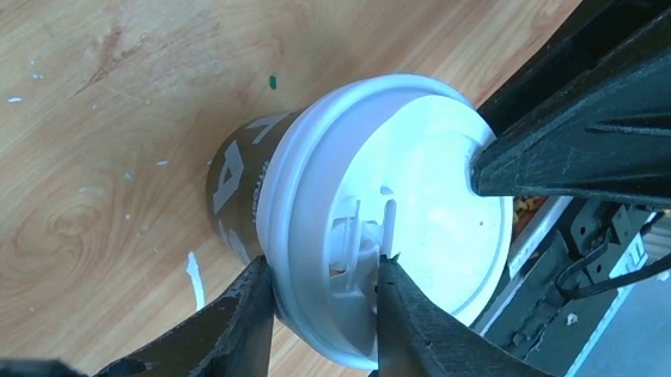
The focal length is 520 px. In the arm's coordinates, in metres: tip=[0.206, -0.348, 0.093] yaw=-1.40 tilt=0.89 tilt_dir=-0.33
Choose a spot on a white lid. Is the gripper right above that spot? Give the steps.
White lid: at (367, 196)
Spot straight below the gripper: (325, 268)
Gap right in the picture ≈ 0.004 m
Gap up in the picture ≈ 0.022 m
Picture right, in the arm's axes = (cos(yaw), sin(yaw)) = (cos(-1.40), sin(-1.40)) = (0.170, -0.985)
Picture up, in the arm's axes = (-sin(yaw), cos(yaw)) = (0.985, 0.170)
Move = gap right × picture right + gap up × picture up = 0.004 × (0.170, -0.985) + 0.022 × (0.985, 0.170) = (0.022, 0.000) m
Goal = tip + move = (0.206, -0.348) + (0.022, 0.000) = (0.228, -0.348) m
Length of the move = √(0.022² + 0.000²) = 0.022 m
Lined up (within 0.02 m)? 0.022 ≥ 0.02, so no
